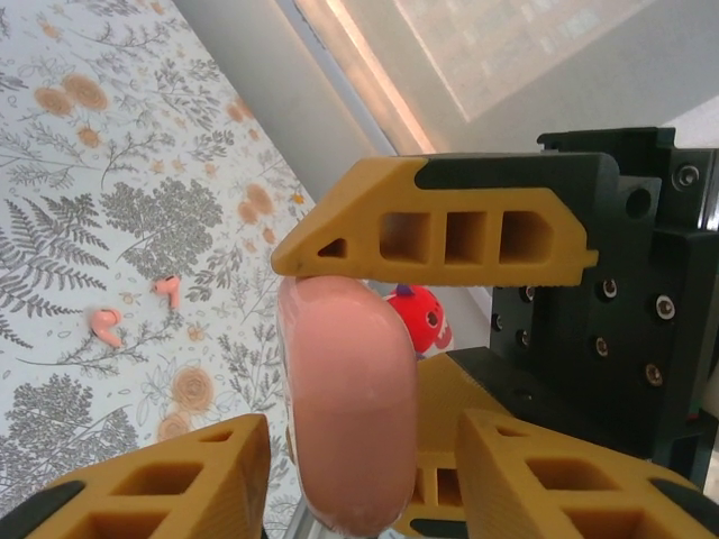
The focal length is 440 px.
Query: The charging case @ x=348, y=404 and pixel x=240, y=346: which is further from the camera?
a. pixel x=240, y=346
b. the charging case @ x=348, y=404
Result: a. pixel x=240, y=346
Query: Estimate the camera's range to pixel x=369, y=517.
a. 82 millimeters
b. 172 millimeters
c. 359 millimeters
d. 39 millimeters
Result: a. 82 millimeters
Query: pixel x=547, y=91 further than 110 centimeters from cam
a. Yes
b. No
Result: b. No
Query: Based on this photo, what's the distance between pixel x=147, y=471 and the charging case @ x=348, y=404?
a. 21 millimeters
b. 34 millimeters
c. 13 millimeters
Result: b. 34 millimeters
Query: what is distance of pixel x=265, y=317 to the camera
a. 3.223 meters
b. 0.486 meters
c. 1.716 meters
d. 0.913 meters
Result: b. 0.486 meters
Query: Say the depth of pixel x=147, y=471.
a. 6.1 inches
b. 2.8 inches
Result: b. 2.8 inches
